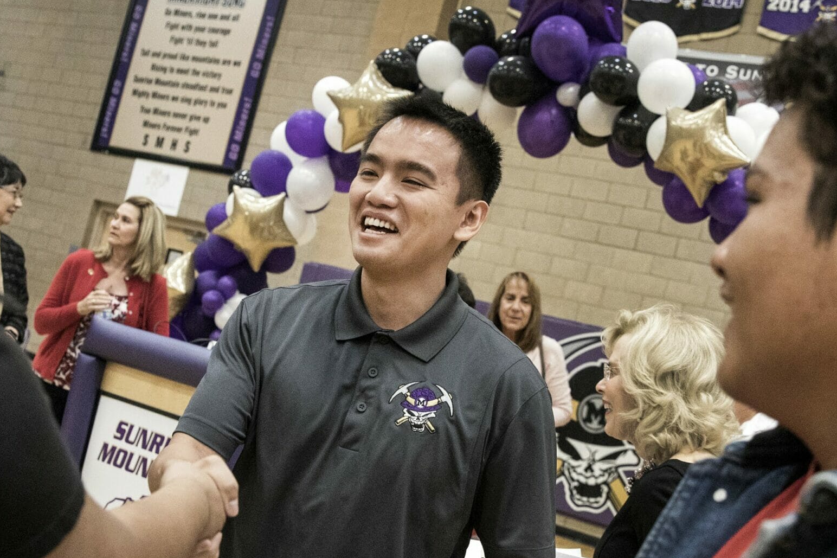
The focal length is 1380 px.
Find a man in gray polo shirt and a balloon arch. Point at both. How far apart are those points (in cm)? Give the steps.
Man in gray polo shirt: pixel (379, 442), depth ≈ 224.4 cm
Balloon arch: pixel (501, 94), depth ≈ 446.2 cm
Gap in the image plane ≈ 104.3 cm
Depth gap = 446.2 - 224.4 = 221.8 cm
Straight-line distance = √(gap in the image plane² + depth gap²) = √(104.3² + 221.8²) = 245.1 cm
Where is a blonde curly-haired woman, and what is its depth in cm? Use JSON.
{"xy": [663, 441], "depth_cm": 292.5}
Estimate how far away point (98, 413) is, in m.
3.84
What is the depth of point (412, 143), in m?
2.46
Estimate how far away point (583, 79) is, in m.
4.41
